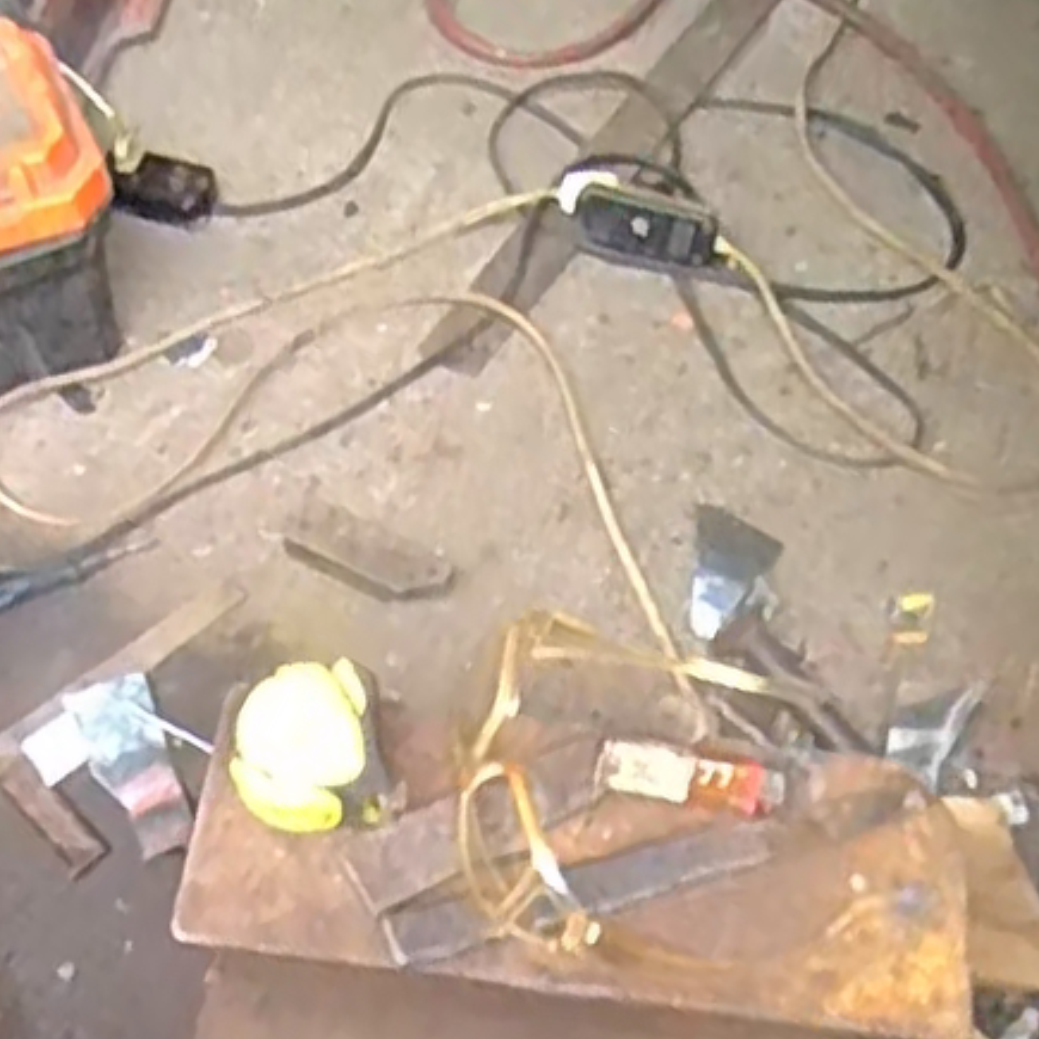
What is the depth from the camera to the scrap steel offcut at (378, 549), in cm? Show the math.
Edges: (287, 517), (445, 592)
Physical span across the line of sight: about 11.9 cm
Apparent span = sqrt((445 - 287)^2 + (592 - 517)^2) = 175 px
Focal length: about 1450 px
Distance from the camera = focal length * physical span / apparent span = 1450 * 11.9 / 175 = 98.6 cm
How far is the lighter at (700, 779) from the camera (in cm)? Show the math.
Edges: (595, 762), (783, 796)
Physical span across the line of sight: about 8.0 cm
Apparent span = sqrt((783 - 595)^2 + (796 - 762)^2) = 191 px
Distance from the camera = focal length * physical span / apparent span = 1450 * 8.0 / 191 = 60.7 cm
